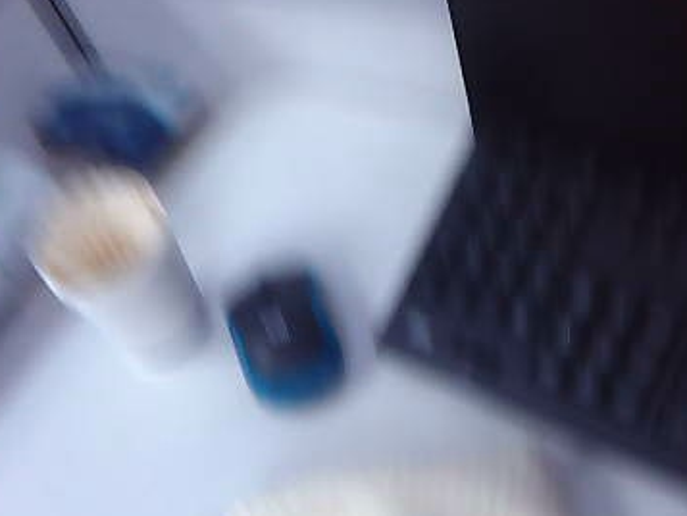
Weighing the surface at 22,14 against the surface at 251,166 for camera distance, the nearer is the surface at 251,166.
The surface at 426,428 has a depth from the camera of 18.4 in.
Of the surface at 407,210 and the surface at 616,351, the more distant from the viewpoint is the surface at 407,210.
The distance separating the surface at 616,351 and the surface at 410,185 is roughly 8.1 in.
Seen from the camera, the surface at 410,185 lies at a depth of 23.2 in.
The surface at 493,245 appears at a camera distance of 18.9 in.
